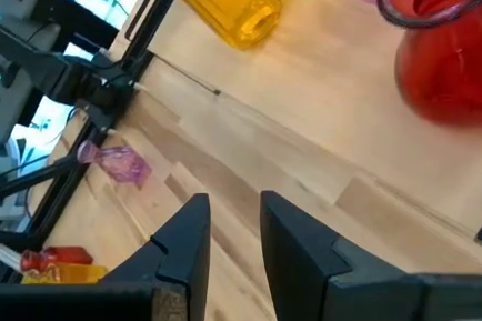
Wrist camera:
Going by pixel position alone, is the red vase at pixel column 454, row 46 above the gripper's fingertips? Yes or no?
yes
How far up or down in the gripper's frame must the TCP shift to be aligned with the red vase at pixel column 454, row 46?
up by 42 mm
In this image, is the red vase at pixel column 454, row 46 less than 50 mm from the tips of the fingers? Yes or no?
no
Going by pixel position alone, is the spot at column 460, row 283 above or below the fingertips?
below
